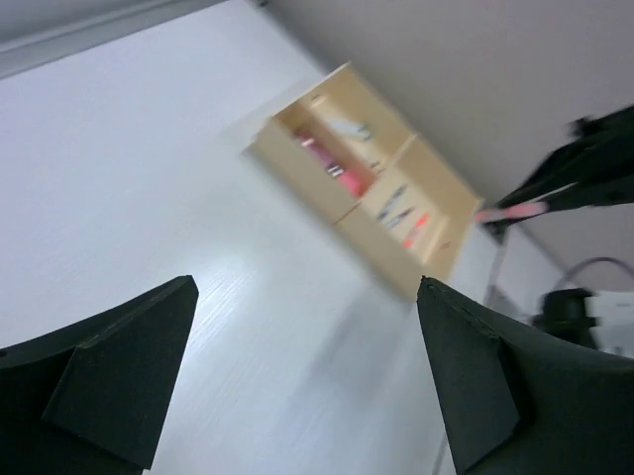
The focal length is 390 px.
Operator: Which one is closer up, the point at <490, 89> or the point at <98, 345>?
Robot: Closer: the point at <98, 345>
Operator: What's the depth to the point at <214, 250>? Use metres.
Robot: Somewhere near 0.467 m.
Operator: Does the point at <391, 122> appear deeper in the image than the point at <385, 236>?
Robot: Yep
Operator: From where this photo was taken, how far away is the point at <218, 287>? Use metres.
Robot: 0.451 m or so.
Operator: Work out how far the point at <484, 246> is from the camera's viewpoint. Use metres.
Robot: About 0.750 m from the camera.
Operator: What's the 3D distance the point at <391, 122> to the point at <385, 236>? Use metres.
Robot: ~0.238 m
